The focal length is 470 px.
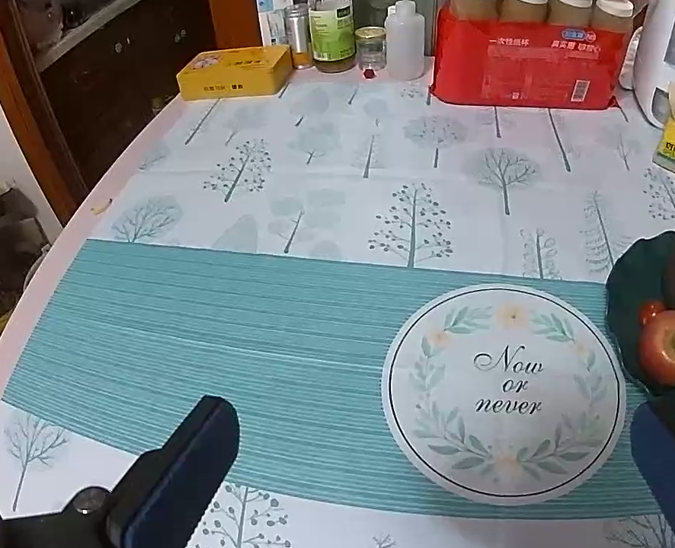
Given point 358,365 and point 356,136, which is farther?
point 356,136

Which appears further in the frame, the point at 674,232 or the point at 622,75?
the point at 622,75

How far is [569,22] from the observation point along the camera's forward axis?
50.8 centimetres

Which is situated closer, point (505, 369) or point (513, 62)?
point (505, 369)

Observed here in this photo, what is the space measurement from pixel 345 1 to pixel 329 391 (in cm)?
61.2

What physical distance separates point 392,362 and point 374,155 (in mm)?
293

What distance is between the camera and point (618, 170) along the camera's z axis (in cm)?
51.6

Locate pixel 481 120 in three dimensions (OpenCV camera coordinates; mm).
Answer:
(197, -217, 610)

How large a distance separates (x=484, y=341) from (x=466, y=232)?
0.13 meters

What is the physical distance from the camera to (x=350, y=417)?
35.6 cm

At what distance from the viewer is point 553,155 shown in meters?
0.54

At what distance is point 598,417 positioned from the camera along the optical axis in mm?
321

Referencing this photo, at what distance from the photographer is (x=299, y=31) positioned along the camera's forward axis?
72.3 centimetres

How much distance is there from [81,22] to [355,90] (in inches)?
48.97

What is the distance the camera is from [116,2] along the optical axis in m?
1.41

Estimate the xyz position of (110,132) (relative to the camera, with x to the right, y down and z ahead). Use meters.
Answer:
(-0.851, -0.503, 1.523)

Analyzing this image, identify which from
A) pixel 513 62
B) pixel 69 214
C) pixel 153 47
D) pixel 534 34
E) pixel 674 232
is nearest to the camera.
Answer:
pixel 674 232

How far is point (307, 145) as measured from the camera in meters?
0.61

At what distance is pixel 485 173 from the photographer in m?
0.53

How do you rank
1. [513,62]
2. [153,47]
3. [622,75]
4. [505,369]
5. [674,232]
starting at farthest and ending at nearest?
[153,47] → [622,75] → [513,62] → [674,232] → [505,369]

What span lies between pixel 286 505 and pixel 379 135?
467 mm

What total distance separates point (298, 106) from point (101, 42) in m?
1.19

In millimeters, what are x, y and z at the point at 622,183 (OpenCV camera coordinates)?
(351, -116, 499)
